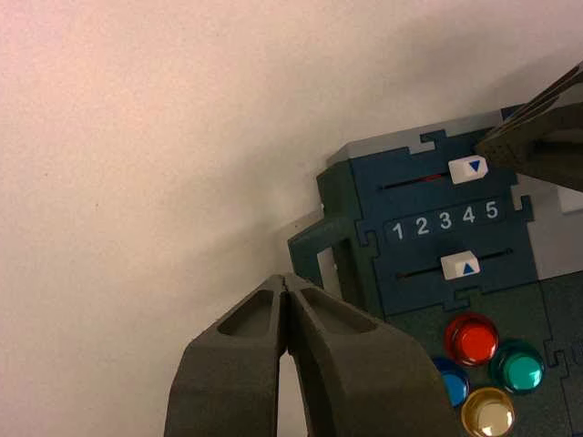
Looking at the point at <494, 326> and the point at <199, 137>, what sits nearer the lens is the point at <494, 326>.
The point at <86, 147> appears at a camera distance of 12 in.
The camera depth at the point at <190, 277> is 13 in.
